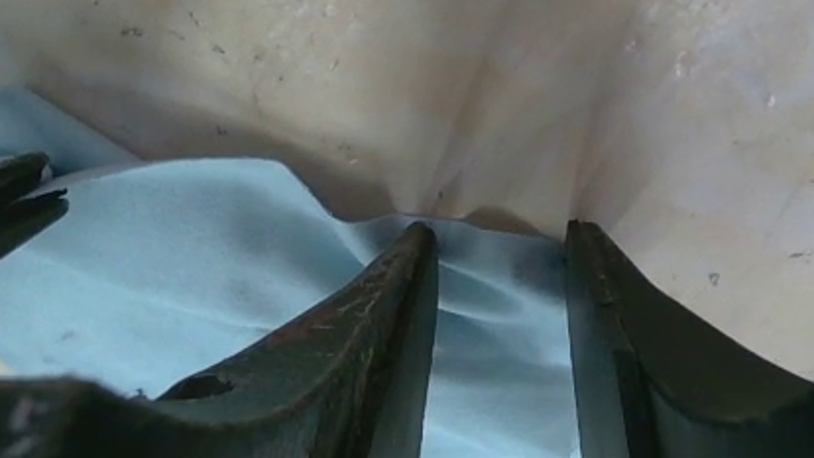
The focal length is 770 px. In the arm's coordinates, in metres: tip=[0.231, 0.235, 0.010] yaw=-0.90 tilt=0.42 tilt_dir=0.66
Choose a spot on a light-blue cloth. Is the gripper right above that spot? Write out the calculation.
Light-blue cloth: at (175, 262)
Going straight down, the gripper lands at: (503, 234)
Gap right in the image ≈ -0.062 m
Gap up in the image ≈ -0.004 m
Image right, in the arm's axes = (cos(yaw), sin(yaw)) = (cos(-0.90), sin(-0.90)) = (0.622, -0.783)
Image up, in the arm's axes = (-sin(yaw), cos(yaw)) = (0.783, 0.622)
Move = gap right · image right + gap up · image up = -0.062 · (0.622, -0.783) + (-0.004) · (0.783, 0.622) = (-0.042, 0.046) m
Target = tip + move = (0.231, 0.235) + (-0.042, 0.046) = (0.189, 0.281) m
Distance to move = √((-0.042)² + 0.046²) = 0.062 m
Lined up (within 0.02 m)? 0.062 ≥ 0.02, so no
